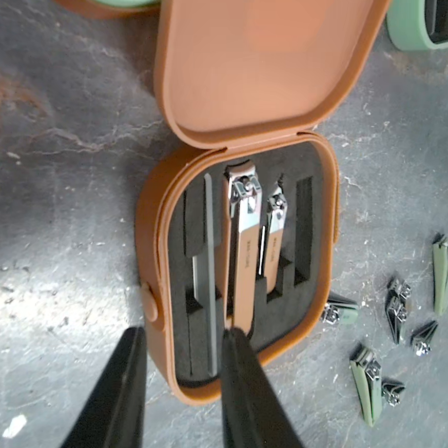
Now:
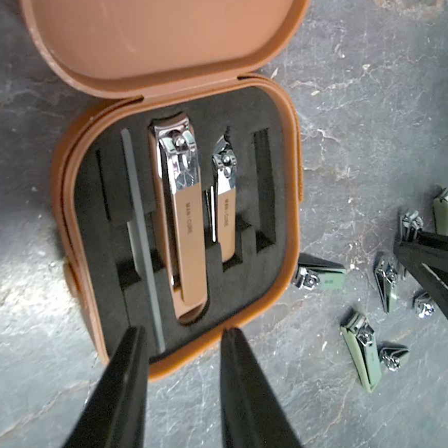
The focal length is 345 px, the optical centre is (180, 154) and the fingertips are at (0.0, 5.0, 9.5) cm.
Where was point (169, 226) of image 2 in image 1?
[231, 260]
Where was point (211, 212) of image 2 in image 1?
[261, 249]
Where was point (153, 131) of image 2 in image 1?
[227, 176]
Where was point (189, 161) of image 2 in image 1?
[255, 204]
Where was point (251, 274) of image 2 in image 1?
[288, 307]
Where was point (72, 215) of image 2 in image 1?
[165, 247]
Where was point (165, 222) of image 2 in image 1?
[228, 256]
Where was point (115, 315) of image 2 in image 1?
[180, 339]
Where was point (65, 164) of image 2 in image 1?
[164, 202]
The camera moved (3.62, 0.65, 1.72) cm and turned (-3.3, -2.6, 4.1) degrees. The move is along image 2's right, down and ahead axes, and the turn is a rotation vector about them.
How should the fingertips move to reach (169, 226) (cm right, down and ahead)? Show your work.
In image 1: (231, 260)
Lens distortion: small
Corrected for the turn = (231, 260) rotated by (3.3, 2.6, -4.1) degrees = (253, 235)
Parallax in x = 253 − 169 = 84 px
Pixels from centre = 253 − 180 = 73 px
Depth = (focal length × move right − pixels from centre × move ahead) / parallax = (345 × 3.62 − 73 × 1.72) / 84 = (1248.9 − 125.56) / 84 = 1123.34 / 84 = 13.4 cm
Right of the camera ≈ -0.4 cm
Down from the camera ≈ 2.6 cm
From the fingertips = (right, down, depth) − fingertips = (-0.4, 2.6, 13.4) − (0.0, 5.0, 9.5) = (-0.4, -2.4, 3.9) cm
Between the fingers? no
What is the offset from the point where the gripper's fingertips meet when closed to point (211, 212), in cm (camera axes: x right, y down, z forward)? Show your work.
In image 1: (261, 249)
Lens distortion: small
Corrected for the turn = (261, 249) rotated by (3.3, 2.6, -4.1) degrees = (282, 222)
Parallax in x = 282 − 211 = 71 px
Pixels from centre = 282 − 180 = 102 px
Depth = (focal length × move right − pixels from centre × move ahead) / parallax = (345 × 3.62 − 102 × 1.72) / 71 = (1248.9 − 175.44) / 71 = 1073.46 / 71 = 15.1 cm
Right of the camera ≈ 1.4 cm
Down from the camera ≈ 2.4 cm
From the fingertips = (right, down, depth) − fingertips = (1.4, 2.4, 15.1) − (0.0, 5.0, 9.5) = (1.4, -2.6, 5.6) cm
Between the fingers? no
